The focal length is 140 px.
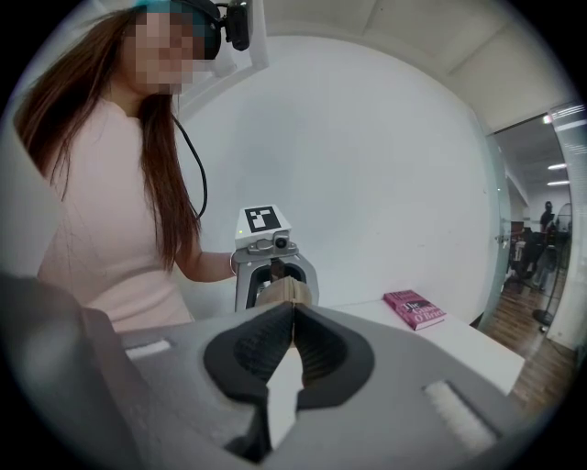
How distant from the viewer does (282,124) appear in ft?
1.724

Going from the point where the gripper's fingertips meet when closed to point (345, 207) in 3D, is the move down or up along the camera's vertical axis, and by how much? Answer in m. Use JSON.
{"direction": "up", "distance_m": 0.163}

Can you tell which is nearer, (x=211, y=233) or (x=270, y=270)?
(x=270, y=270)

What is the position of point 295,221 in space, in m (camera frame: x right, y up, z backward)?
(0.007, 0.050, -0.549)

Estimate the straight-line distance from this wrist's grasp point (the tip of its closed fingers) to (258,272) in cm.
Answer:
10.7

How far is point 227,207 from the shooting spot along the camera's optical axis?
54.2 centimetres

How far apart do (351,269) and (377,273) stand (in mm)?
137

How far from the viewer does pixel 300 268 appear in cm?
21.4

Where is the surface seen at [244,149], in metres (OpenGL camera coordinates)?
(-0.215, 0.371, -0.528)

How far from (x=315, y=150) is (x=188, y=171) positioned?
0.591m

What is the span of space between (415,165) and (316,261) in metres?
0.737

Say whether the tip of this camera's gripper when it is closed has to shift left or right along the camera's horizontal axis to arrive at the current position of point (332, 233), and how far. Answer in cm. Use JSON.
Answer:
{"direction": "right", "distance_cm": 16.5}

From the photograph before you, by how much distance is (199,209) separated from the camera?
53.8 cm

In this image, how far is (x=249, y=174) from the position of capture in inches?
21.10

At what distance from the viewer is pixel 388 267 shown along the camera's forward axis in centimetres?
56.9

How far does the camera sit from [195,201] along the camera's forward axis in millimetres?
536

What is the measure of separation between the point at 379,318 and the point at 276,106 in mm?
1044

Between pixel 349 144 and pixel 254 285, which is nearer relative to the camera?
pixel 254 285

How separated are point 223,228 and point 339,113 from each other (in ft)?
2.526

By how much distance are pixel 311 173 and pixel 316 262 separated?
36.9 centimetres

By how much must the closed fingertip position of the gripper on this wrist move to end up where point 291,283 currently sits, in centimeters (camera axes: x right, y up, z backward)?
(0.4, 0.5, -2.4)

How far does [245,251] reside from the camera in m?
0.220

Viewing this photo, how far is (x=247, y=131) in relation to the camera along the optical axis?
20.57 inches

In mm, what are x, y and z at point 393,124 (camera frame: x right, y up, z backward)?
(550, 605, -540)

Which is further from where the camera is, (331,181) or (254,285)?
(331,181)
